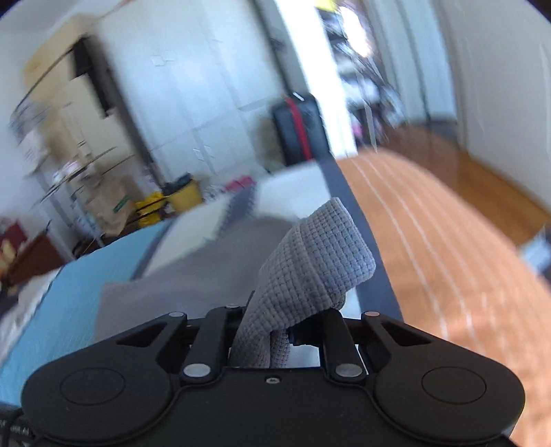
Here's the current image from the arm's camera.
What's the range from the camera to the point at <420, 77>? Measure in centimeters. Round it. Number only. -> 170
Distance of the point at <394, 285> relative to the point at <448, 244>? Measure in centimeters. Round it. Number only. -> 7
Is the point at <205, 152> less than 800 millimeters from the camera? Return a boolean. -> false
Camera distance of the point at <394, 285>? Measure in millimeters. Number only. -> 192
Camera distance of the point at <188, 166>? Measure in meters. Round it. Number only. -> 1.71
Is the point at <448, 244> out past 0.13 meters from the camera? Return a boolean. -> true
